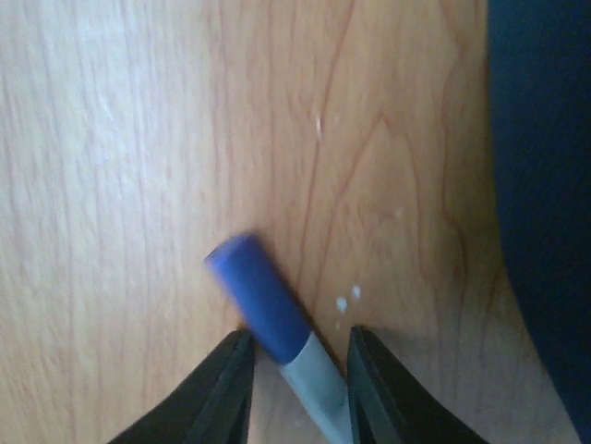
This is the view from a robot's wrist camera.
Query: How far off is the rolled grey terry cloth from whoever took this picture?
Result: no rolled grey terry cloth visible
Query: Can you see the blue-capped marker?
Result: yep
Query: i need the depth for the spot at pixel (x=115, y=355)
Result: 9.7 cm
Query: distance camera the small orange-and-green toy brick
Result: not in frame
